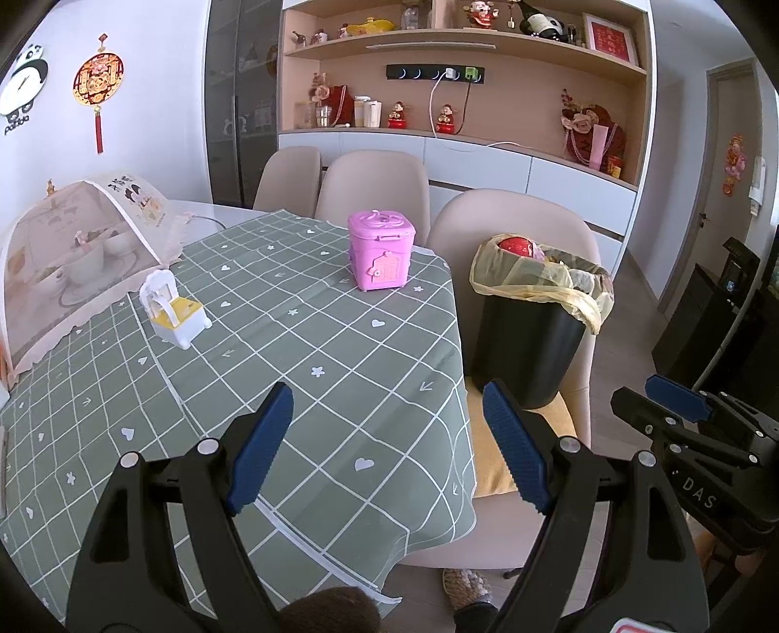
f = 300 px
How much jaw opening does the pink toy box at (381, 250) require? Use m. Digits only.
0.083
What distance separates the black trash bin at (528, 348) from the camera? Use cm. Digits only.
43.8
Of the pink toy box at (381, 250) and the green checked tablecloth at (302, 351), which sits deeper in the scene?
pink toy box
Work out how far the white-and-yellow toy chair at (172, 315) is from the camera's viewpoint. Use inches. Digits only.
10.9
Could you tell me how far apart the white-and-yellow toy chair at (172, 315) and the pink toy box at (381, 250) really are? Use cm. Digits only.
26.8
